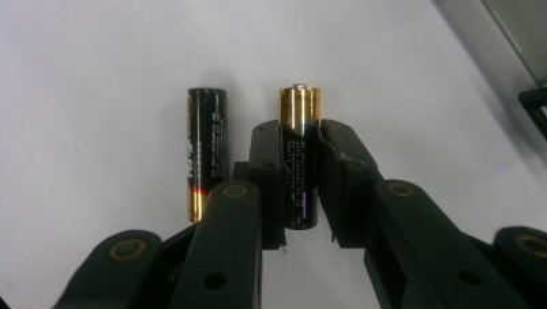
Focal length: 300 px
Of pixel <257, 204> and pixel <210, 86>, the one farther from the camera is pixel <210, 86>.
From the viewpoint of this photo, pixel <321, 135> is four inches away.
In camera coordinates, pixel <143, 17> has a depth of four inches.
The depth of pixel <81, 14> is four inches.
Straight-line distance, pixel <529, 215> to pixel <321, 135>: four inches.
From the viewpoint of this photo, pixel <529, 215> is four inches away.
